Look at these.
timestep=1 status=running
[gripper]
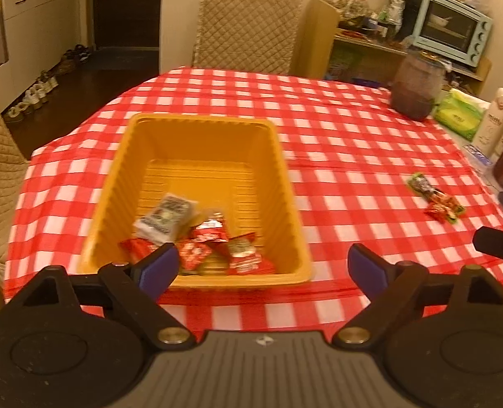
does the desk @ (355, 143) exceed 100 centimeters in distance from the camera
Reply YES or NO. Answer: NO
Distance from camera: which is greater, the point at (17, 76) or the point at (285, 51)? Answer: The point at (17, 76) is the more distant one.
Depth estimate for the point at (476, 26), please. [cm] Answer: The camera is 101.5 centimeters from the point at (476, 26).
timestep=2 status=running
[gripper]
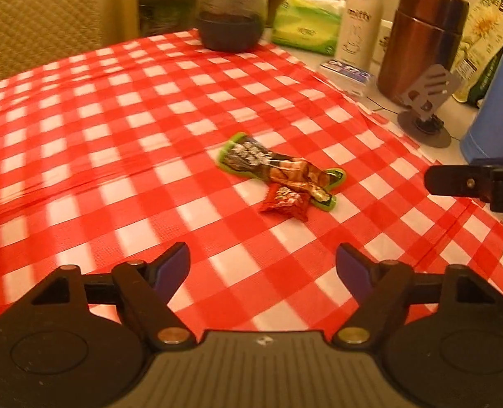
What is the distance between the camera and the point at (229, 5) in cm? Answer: Depth: 42.8 centimeters.
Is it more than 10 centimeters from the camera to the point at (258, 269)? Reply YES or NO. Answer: YES
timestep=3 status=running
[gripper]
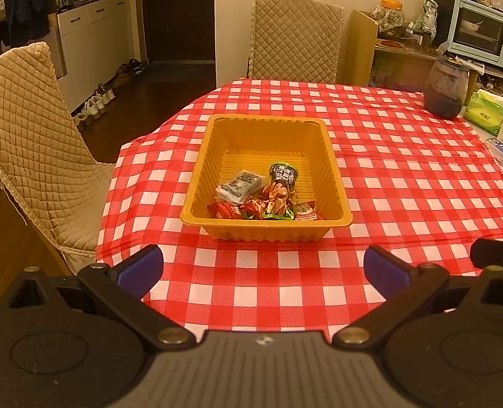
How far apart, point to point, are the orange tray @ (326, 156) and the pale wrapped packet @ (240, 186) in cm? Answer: About 14.8 centimeters apart.
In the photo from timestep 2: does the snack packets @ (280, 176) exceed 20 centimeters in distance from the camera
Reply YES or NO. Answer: YES
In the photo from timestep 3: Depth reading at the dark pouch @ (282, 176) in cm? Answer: 48.2 centimeters.
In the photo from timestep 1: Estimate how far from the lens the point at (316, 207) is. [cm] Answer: 42.9 centimeters or so.
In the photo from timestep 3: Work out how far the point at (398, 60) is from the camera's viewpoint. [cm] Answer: The point at (398, 60) sits about 144.8 centimeters away.
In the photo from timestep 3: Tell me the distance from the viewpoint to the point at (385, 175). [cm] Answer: The camera is 54.3 centimeters from the point at (385, 175).
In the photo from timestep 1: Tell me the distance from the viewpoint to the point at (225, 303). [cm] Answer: About 31.0 centimeters from the camera.
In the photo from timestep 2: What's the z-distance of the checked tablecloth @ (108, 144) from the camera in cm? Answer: The depth is 30.2 centimeters.
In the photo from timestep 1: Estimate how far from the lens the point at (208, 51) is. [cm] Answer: 119.5 centimeters.
